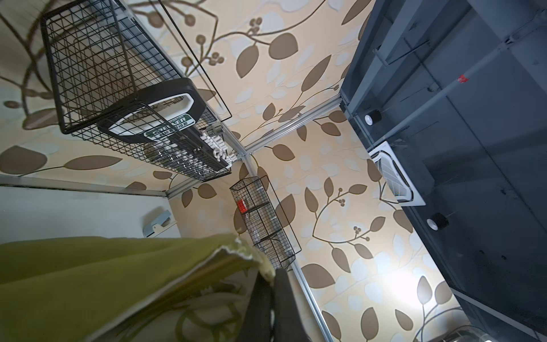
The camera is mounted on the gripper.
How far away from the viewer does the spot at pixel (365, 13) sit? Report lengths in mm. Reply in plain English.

Relative to the camera, the spot at pixel (365, 13) sits at a depth of 525 millimetres.

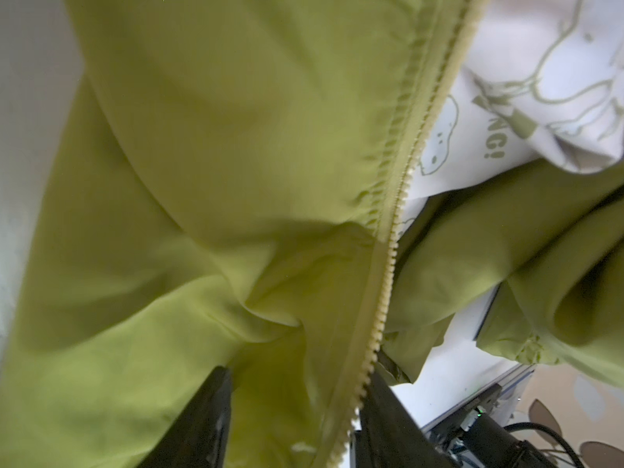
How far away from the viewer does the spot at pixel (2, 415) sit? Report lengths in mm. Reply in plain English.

Relative to the camera, the spot at pixel (2, 415) sits at a depth of 101 millimetres.

